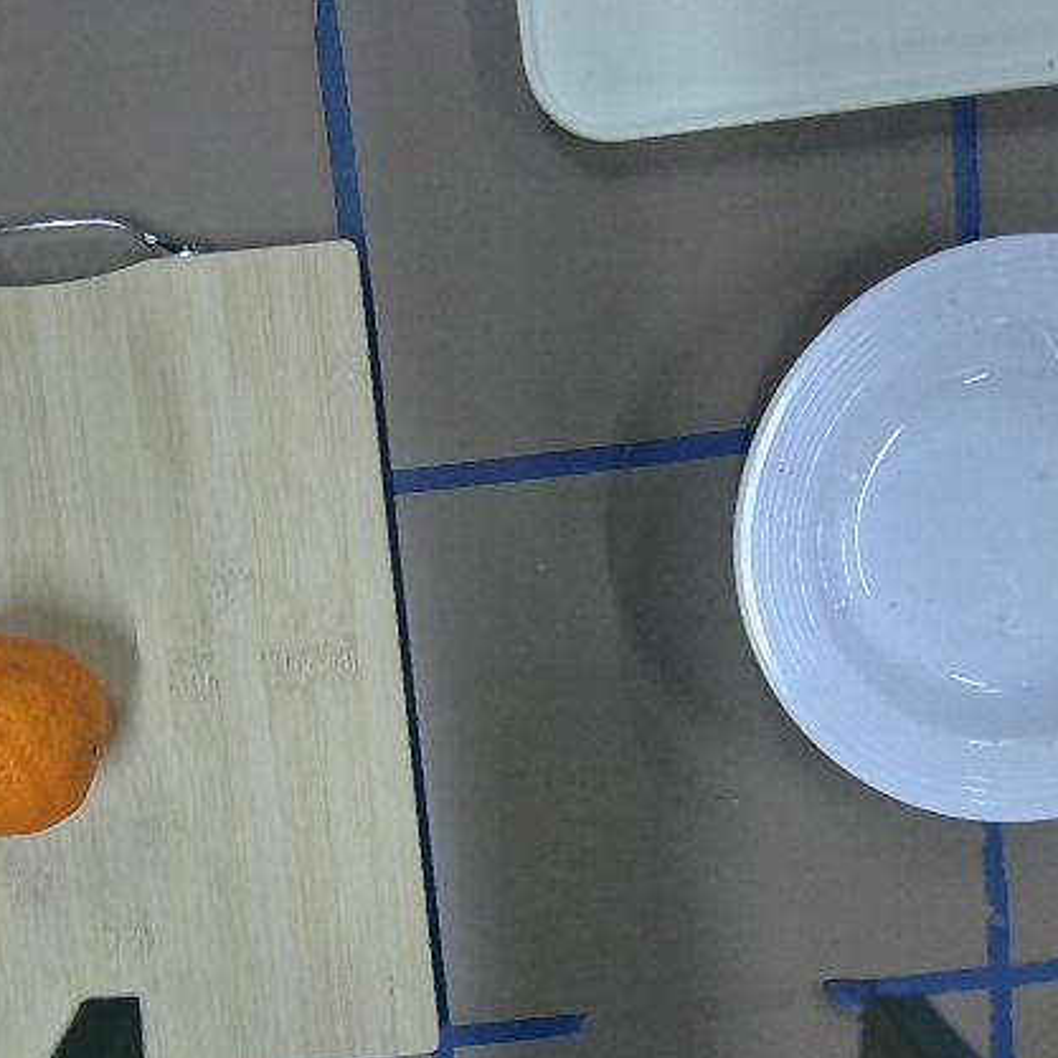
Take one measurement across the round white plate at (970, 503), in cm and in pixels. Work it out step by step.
Real span ≈ 21.8 cm
Opposite edges: (970, 244), (970, 818)
Apparent span = 818 - 244 = 574 px
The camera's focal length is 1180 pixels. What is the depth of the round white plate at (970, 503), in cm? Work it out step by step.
Distance = focal length * real span / apparent span = 1180 * 21.8 / 574 = 44.8 cm
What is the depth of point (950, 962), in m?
0.499
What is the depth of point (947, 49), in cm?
44.7
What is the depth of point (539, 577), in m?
0.476
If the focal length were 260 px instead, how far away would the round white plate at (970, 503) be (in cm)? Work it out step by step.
Distance = focal length * real span / apparent span = 260 * 21.8 / 574 = 9.9 cm
